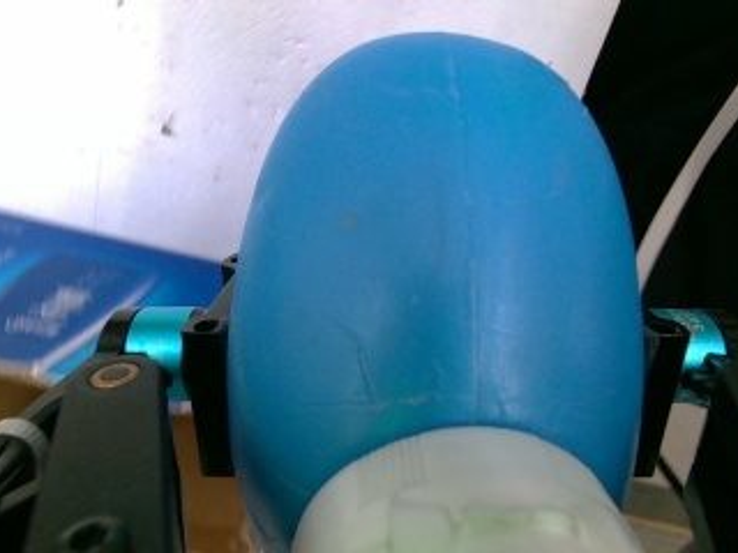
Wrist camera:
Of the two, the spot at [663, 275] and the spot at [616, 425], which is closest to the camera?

It looks like the spot at [616, 425] is nearer.

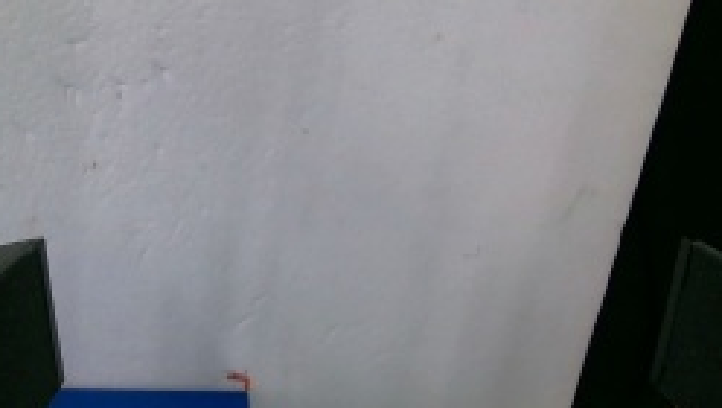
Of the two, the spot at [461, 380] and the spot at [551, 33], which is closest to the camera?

It looks like the spot at [551, 33] is nearer.

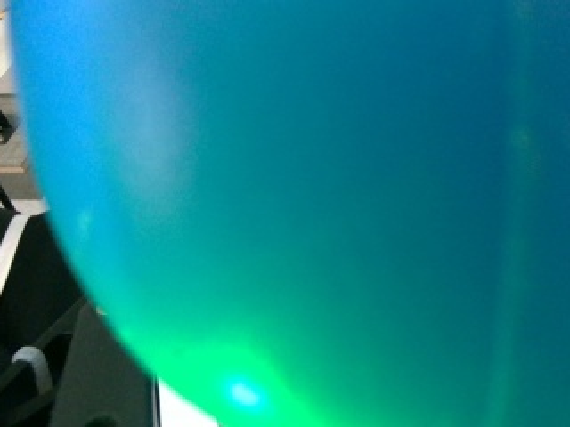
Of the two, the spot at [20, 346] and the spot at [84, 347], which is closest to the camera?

It looks like the spot at [84, 347] is nearer.

